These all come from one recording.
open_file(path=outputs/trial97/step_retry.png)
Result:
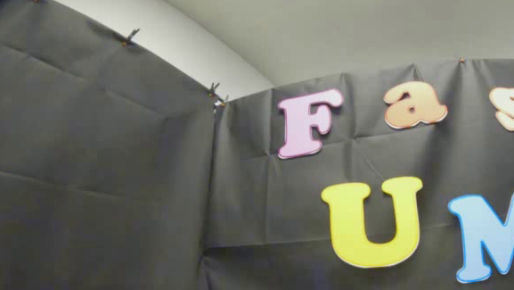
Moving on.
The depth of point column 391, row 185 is 87 cm.
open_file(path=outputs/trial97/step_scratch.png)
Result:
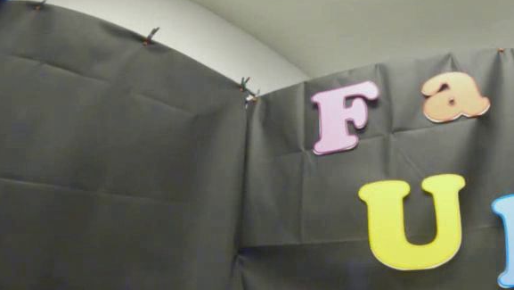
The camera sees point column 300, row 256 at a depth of 94 cm.
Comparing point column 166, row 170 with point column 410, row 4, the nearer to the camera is point column 166, row 170.
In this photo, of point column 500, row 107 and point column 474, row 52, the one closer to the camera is point column 500, row 107.
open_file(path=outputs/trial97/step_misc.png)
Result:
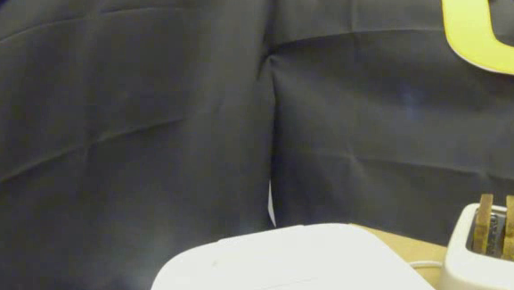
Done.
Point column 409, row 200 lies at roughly 54 cm from the camera.
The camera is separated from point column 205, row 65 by 65 cm.
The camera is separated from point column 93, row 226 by 49 cm.
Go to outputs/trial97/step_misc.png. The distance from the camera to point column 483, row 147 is 42 cm.
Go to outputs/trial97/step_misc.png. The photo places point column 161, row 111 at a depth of 59 cm.
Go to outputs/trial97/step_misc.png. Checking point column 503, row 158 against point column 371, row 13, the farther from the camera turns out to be point column 371, row 13.
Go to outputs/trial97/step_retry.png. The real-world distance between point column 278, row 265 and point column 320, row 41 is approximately 251 cm.
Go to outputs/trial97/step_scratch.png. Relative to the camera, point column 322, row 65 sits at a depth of 320 cm.
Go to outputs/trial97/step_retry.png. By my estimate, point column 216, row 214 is 122 cm from the camera.
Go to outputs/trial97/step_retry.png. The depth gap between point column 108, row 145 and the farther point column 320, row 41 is 175 cm.
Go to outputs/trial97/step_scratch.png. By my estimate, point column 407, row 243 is 72 cm from the camera.
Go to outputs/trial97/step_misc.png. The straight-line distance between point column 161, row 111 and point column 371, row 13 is 52 cm.
